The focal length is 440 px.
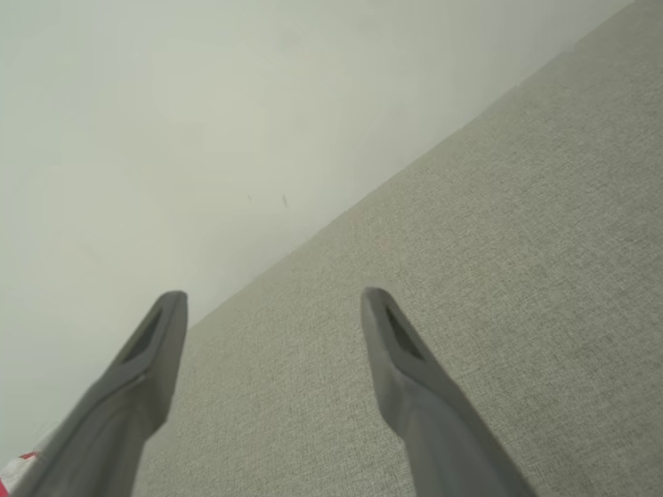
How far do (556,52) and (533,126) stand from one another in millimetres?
260

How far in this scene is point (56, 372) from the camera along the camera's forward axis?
0.733 m

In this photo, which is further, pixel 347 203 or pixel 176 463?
pixel 347 203

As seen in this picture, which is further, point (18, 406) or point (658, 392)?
point (18, 406)

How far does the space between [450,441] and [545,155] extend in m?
0.284

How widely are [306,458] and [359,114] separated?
430 millimetres

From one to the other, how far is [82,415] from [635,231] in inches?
9.69

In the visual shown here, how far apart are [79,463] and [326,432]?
204 millimetres

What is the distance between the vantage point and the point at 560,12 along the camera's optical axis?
52.1 centimetres

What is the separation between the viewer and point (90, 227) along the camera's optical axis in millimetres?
604

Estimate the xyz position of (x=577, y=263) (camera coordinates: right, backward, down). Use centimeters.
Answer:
(12.3, -23.0, 0.8)

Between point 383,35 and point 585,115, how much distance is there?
0.277 m

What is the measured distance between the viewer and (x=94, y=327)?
689 mm

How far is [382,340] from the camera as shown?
0.093 m

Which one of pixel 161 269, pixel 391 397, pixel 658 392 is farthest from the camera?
pixel 161 269

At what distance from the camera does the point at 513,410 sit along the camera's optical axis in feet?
0.641

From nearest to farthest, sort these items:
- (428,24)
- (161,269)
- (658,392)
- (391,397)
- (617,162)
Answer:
(391,397), (658,392), (617,162), (428,24), (161,269)

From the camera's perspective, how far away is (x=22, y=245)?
0.610 m

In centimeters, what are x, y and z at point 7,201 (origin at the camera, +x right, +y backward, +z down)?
(-45.6, -57.5, -6.9)

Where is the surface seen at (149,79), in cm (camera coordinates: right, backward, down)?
(-21.8, -51.9, -20.2)

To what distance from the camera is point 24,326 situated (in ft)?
2.228

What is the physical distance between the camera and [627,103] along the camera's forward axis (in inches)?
11.64
